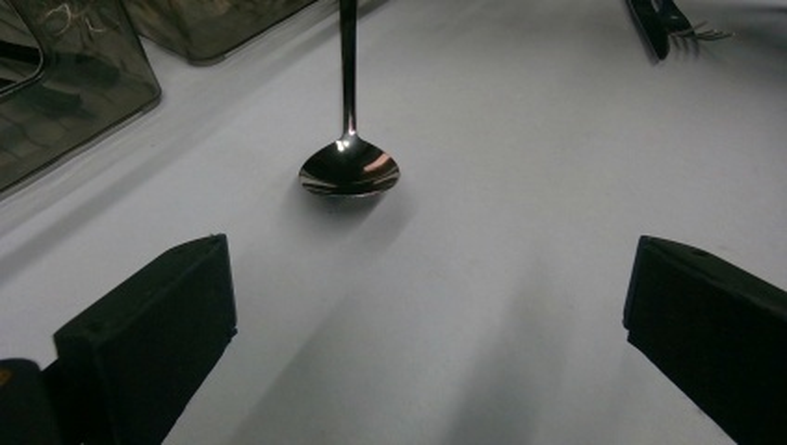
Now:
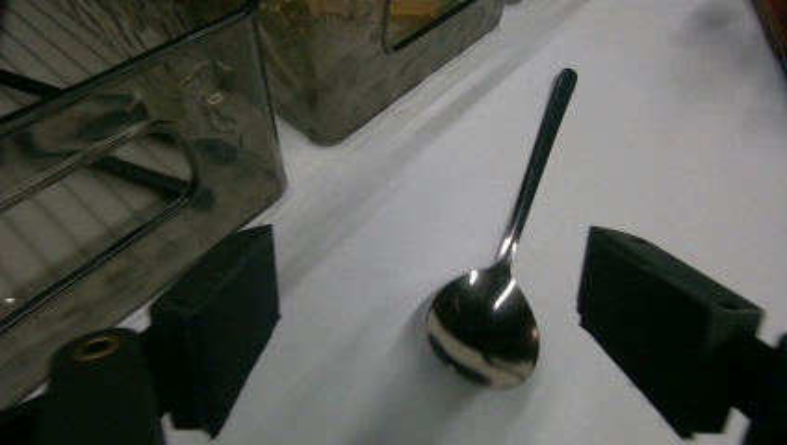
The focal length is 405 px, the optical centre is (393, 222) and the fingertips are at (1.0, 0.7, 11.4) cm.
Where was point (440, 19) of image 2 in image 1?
out of view
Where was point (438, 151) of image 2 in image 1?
[308, 63]
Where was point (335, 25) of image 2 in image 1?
out of view
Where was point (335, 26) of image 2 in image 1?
out of view
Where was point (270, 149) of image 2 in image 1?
[138, 64]
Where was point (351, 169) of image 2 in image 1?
[227, 81]
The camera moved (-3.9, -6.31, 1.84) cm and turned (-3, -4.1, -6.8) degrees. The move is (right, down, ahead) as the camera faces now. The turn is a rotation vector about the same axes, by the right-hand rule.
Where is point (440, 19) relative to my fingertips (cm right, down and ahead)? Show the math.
Same point in image 1: out of view, so can't triangulate
Estimated depth ≈ 18.8 cm
Right of the camera = (x - centre x) × depth / focal length = (440 - 393) × 18.8 / 405 = 2.2 cm
Down from the camera = (y - centre y) × depth / focal length = (19 - 222) × 18.8 / 405 = -9.4 cm
From the fingertips = (right, down, depth) - fingertips = (2.2, -9.4, 18.8) - (1.0, 0.7, 11.4) = (1.2, -10.1, 7.4) cm
Would closing now pinch that exact spot? no
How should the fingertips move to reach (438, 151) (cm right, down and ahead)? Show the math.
Same point in image 1: (308, 63)
Lens distortion: small
Without the rotation = (308, 63) rotated by (3, 4.1, 6.8) degrees = (357, 32)
Parallax in y = 32 - 151 = -119 px
Pixels from centre = 32 - 222 = -190 px
Depth = (focal length × move down - pixels from centre × move ahead) / parallax = (405 × (-6.31) - (-190) × 1.84) / (-119) = (-2555.55 - (-349.6)) / (-119) = -2205.95 / (-119) = 18.5 cm
Right of the camera = (x - centre x) × depth / focal length = (438 - 393) × 18.5 / 405 = 2.1 cm
Down from the camera = (y - centre y) × depth / focal length = (151 - 222) × 18.5 / 405 = -3.2 cm
From the fingertips = (right, down, depth) - fingertips = (2.1, -3.2, 18.5) - (1.0, 0.7, 11.4) = (1.1, -3.9, 7.1) cm
Would closing now pinch that exact spot? no
